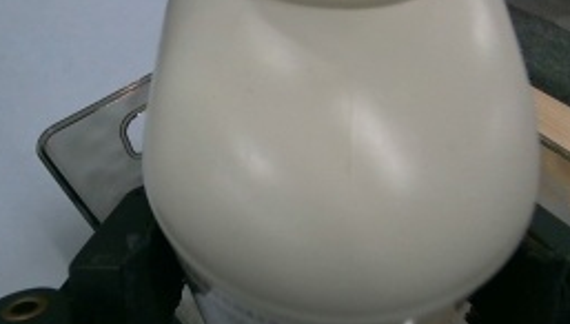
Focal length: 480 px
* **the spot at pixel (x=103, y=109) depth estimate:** 20.3 cm
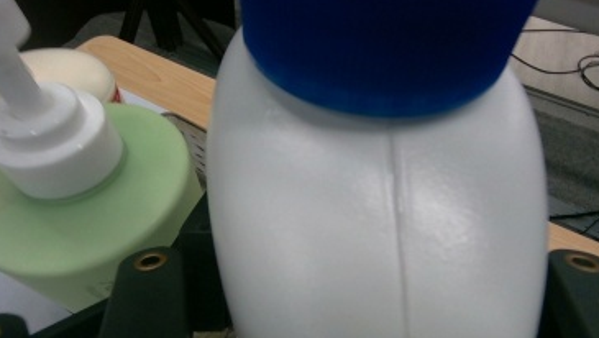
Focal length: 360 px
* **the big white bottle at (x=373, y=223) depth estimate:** 6.0 cm
